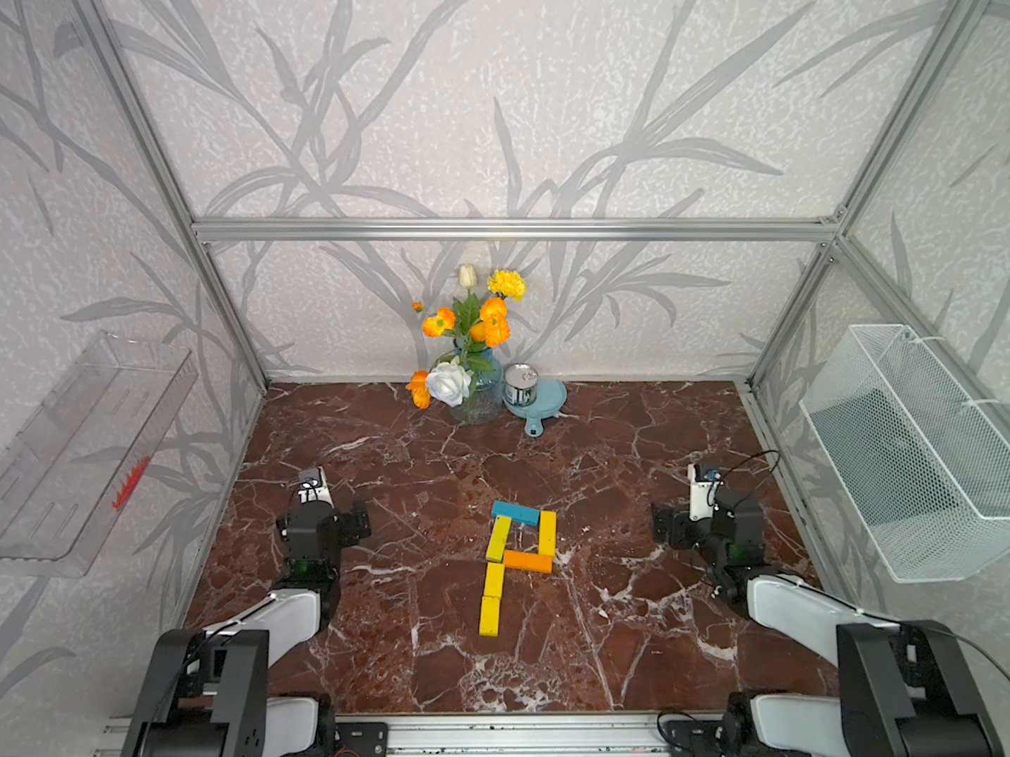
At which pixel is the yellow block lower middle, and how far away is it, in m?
(495, 570), 0.921 m
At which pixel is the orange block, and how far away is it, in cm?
(514, 559), 93.8 cm
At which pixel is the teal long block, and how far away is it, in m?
(522, 514), 0.993 m
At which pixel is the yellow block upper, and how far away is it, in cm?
(498, 539), 95.9 cm
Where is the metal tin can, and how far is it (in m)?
(522, 378), 1.162 m
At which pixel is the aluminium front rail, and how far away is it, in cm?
(462, 755), 76.2 cm
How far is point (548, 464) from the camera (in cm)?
108.6
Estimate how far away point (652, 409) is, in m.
1.181
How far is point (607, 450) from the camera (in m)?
1.111
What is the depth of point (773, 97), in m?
0.820
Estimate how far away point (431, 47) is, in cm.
76.8
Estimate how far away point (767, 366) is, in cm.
122.2
